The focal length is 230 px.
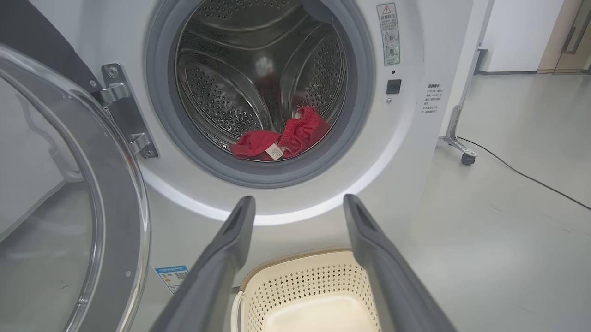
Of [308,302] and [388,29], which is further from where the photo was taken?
[308,302]

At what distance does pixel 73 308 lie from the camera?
0.20m

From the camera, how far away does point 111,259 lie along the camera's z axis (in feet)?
0.75

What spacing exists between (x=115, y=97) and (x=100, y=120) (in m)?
0.14

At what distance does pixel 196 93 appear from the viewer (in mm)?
560

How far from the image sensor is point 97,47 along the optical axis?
0.26 metres

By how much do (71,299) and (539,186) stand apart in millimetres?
1290

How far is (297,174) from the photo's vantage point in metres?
0.39

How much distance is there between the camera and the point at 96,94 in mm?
241

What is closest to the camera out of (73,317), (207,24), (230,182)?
(73,317)

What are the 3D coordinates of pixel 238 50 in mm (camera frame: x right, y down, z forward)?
(-140, -285, 564)

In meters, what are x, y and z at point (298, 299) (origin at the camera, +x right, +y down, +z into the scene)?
(0.011, 0.288, 0.473)

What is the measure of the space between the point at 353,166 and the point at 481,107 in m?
1.77

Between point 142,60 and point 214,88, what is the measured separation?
326 mm

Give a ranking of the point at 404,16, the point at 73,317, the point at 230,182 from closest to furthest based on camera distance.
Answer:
the point at 73,317
the point at 404,16
the point at 230,182

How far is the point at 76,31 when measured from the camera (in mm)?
236

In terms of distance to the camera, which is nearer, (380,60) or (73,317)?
(73,317)

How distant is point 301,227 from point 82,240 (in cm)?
31.2

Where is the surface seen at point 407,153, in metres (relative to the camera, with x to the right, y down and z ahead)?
(0.189, -0.016, 0.373)

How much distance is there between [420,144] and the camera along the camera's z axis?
368mm

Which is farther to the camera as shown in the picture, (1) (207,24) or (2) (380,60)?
(1) (207,24)

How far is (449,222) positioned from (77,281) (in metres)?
0.84

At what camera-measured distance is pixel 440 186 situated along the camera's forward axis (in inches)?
33.02
